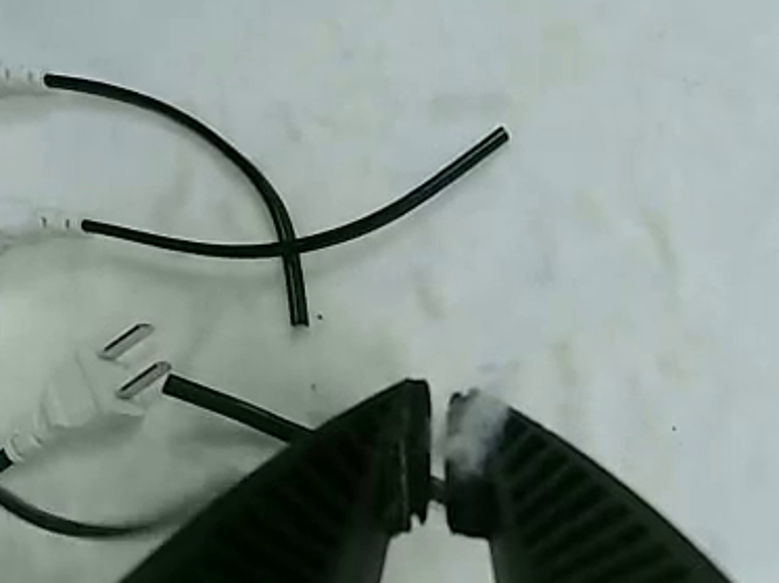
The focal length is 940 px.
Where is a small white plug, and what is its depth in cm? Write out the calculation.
Pixel: (111, 381)
Endpoints: (67, 362), (99, 431)
Size in the image = sqrt((99 - 67)**2 + (431 - 362)**2) = 76 px
Actual size ~ 2.0 cm
Distance from the camera = focal length * actual size / size in the image = 940 * 2.0 / 76 = 24.7 cm
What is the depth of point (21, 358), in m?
0.27
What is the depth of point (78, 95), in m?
0.28
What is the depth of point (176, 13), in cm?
28.0
